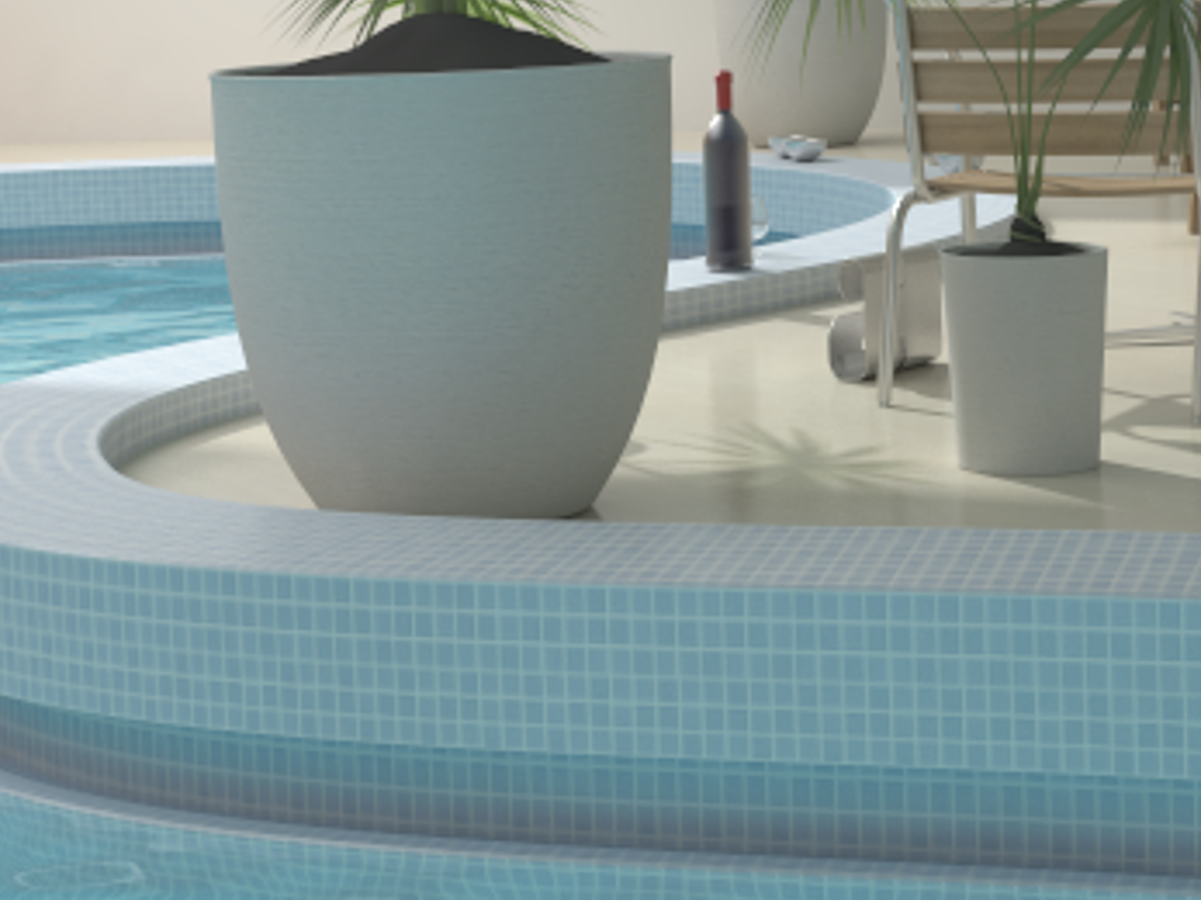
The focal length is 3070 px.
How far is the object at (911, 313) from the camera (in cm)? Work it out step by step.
Opposite edges: (867, 257), (867, 381)
Real size ~ 22.7 cm
Size in pixels = 381 - 257 = 124 px
Depth = focal length * real size / size in pixels = 3070 * 22.7 / 124 = 562.0 cm
